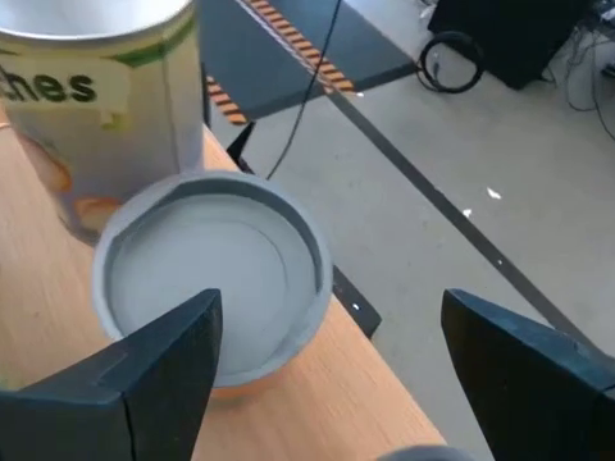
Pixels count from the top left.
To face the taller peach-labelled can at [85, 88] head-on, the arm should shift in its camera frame up.
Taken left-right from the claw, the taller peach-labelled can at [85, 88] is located 2.7 inches left.
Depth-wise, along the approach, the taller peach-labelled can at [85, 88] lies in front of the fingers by 0.8 inches.
